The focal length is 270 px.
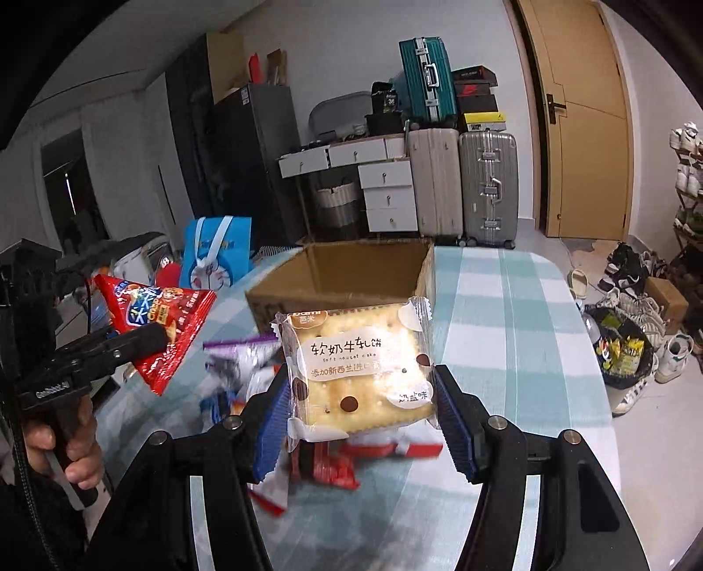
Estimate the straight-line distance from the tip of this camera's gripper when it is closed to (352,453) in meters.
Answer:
0.128

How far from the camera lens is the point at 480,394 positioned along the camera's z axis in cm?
28.9

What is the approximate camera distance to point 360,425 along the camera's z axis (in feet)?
0.332

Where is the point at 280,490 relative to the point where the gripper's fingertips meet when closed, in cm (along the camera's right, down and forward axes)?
(-8.1, 14.3, 7.6)

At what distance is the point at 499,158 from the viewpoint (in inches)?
62.42

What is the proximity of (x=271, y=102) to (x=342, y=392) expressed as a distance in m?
3.025

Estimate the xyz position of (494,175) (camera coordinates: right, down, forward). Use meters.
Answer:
(0.963, -0.942, 1.671)

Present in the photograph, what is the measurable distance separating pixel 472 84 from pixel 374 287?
7.280 feet

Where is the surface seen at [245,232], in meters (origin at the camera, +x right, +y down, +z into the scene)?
(-0.340, -0.204, 0.703)

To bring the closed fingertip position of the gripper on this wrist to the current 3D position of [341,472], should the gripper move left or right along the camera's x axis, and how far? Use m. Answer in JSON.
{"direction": "left", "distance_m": 0.022}

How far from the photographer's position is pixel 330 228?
2504 mm

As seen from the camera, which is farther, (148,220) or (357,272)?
(148,220)

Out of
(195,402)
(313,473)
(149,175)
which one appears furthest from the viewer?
(149,175)

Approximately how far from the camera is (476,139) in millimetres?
1566

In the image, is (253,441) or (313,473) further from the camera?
(313,473)

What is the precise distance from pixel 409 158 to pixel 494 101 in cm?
91.5

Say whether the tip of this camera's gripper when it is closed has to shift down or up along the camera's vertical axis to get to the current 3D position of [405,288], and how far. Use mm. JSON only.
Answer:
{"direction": "up", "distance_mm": 61}

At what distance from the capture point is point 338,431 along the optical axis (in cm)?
10.0

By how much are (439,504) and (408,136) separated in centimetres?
214.6

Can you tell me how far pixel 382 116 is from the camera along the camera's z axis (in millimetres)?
1785

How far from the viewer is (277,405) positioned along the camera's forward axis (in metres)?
0.087

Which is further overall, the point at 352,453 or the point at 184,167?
the point at 184,167

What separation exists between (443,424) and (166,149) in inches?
157.18

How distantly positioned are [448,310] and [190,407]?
446 millimetres

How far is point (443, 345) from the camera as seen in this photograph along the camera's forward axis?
0.370 metres

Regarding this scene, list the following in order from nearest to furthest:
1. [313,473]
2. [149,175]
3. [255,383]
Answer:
[313,473]
[255,383]
[149,175]

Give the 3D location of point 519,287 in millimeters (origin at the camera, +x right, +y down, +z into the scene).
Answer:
(298, -30, 457)
